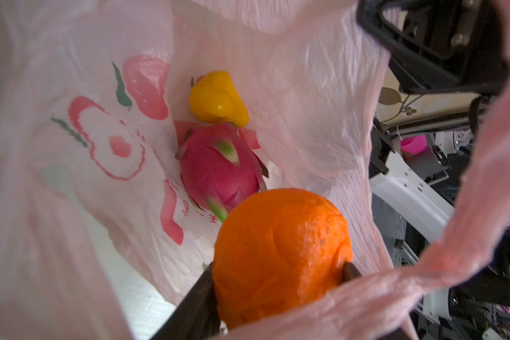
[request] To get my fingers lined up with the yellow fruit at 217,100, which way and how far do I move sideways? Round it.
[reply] Maybe 8 centimetres left.
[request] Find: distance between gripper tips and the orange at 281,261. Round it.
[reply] My estimate: 3 centimetres.
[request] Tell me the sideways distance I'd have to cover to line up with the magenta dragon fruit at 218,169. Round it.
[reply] Close to 6 centimetres left.
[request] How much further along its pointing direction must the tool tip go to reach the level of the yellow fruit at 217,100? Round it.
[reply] 19 centimetres along the approach axis.
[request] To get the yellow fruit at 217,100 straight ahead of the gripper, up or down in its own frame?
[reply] Move the gripper up.
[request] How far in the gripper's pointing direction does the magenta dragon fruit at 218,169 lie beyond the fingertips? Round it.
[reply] Still 12 centimetres.
